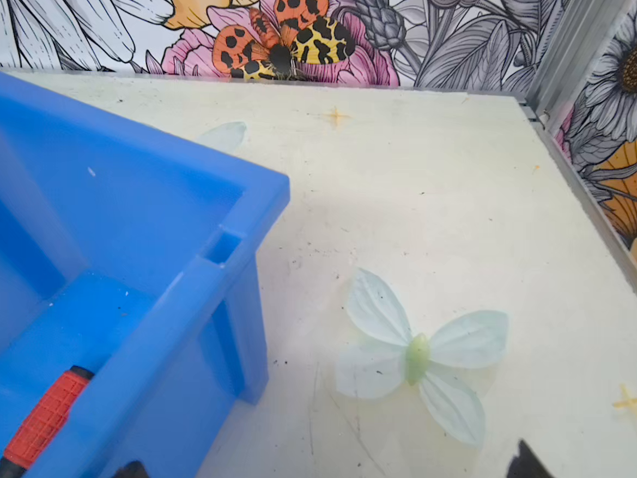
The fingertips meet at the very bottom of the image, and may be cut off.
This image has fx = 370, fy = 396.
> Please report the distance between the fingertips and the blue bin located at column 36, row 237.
18.7 centimeters
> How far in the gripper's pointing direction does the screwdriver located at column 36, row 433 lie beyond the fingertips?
5.0 centimeters
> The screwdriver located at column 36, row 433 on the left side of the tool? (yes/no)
yes
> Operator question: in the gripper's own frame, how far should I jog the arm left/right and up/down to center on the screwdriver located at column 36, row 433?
12.5 centimeters to the left; 4.3 centimeters down
